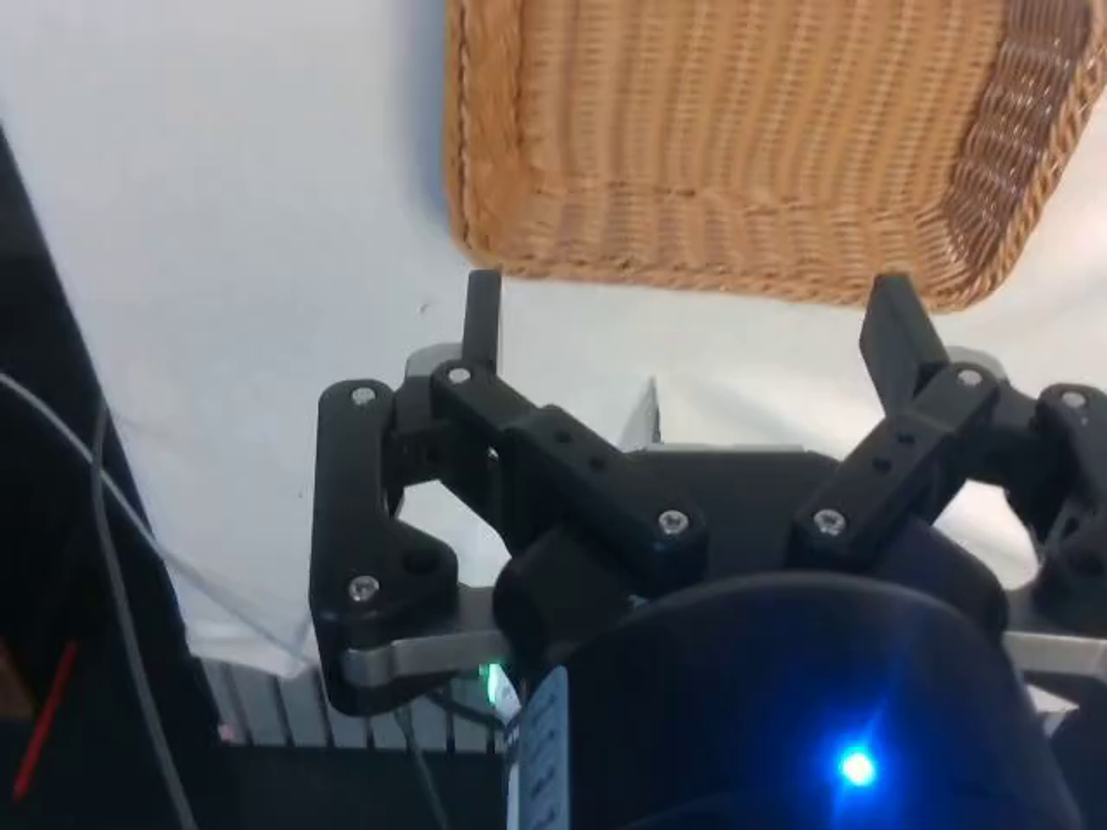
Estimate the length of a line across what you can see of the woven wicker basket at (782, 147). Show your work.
Real span ≈ 29.8 cm
Edge pixels: (447, 154), (1069, 154)
Apparent span = 1069 - 447 = 622 px
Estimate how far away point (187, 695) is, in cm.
107.3
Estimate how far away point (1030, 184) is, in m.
0.521
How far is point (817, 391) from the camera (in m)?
0.695
